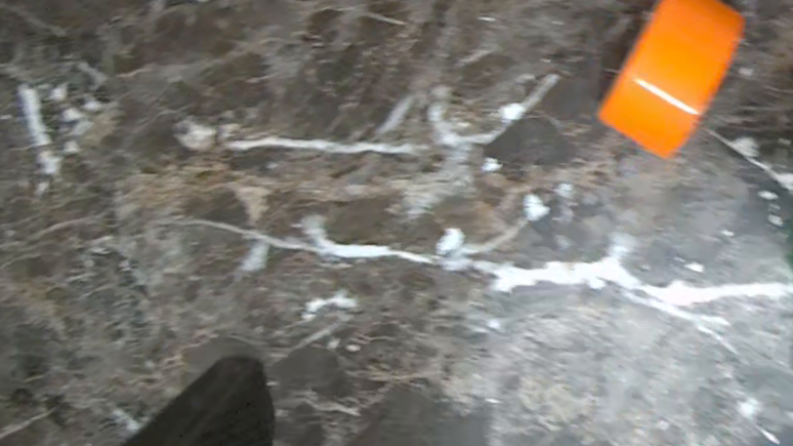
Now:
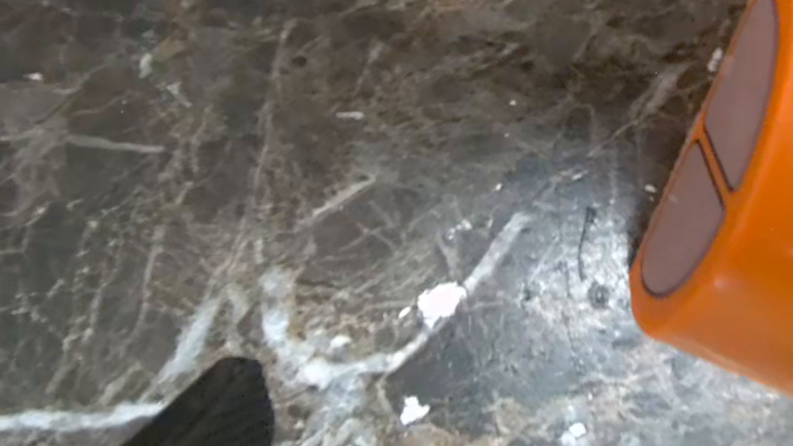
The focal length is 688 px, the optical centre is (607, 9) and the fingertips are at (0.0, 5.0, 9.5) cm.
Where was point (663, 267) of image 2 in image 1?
[610, 88]
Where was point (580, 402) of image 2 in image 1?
[568, 172]
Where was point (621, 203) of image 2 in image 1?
[597, 75]
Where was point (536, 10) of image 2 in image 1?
out of view
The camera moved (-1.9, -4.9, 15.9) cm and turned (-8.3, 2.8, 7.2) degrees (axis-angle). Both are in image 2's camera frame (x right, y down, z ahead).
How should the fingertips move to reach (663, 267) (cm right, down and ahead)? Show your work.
In image 1: (610, 88)
Lens distortion: small
Without the rotation = (610, 88) rotated by (8.3, -2.8, -7.2) degrees = (580, -11)
Disparity in y = -11 - 267 = -278 px
Pixels from centre = -11 - 9 = -20 px
Depth = (focal length * move down - pixels from centre * move ahead) / disparity = (688 * (-4.9) - (-20) * 15.9) / (-278) = (-3371.2 - (-318)) / (-278) = -3053.2 / (-278) = 11.0 cm
Right of the camera ~ 0.9 cm
Down from the camera ~ 3.9 cm
From the fingertips = (right, down, depth) - fingertips = (0.9, 3.9, 11.0) - (0.0, 5.0, 9.5) = (0.9, -1.1, 1.5) cm
Between the fingers? no
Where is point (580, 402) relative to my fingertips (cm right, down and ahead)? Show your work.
In image 1: (568, 172)
Lens distortion: small
Without the rotation = (568, 172) rotated by (8.3, -2.8, -7.2) degrees = (550, 76)
Disparity in y = 76 - 402 = -326 px
Pixels from centre = 76 - 9 = 67 px
Depth = (focal length * move down - pixels from centre * move ahead) / disparity = (688 * (-4.9) - 67 * 15.9) / (-326) = (-3371.2 - 1065.3) / (-326) = -4436.5 / (-326) = 13.6 cm
Right of the camera ~ -0.5 cm
Down from the camera ~ 7.3 cm
From the fingertips = (right, down, depth) - fingertips = (-0.5, 7.3, 13.6) - (0.0, 5.0, 9.5) = (-0.5, 2.3, 4.1) cm
Between the fingers? no
